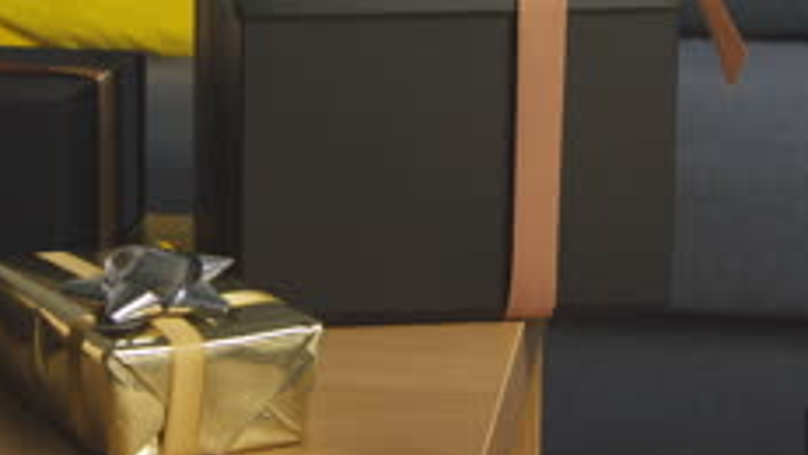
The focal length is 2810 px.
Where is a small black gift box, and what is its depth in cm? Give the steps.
Pixel: (428, 127)
Opposite edges: (197, 85), (673, 173)
Size in the image = √((673 − 197)² + (173 − 85)²) = 484 px
Actual size ≈ 30.3 cm
Depth = focal length × actual size ÷ size in the image = 2810 × 30.3 ÷ 484 = 175.9 cm
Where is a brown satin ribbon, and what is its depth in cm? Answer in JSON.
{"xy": [536, 50], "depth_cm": 175.5}
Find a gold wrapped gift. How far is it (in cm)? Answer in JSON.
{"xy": [152, 365], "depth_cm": 152.4}
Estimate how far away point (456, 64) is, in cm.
175.6
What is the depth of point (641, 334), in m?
2.547
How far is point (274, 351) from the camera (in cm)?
155.8
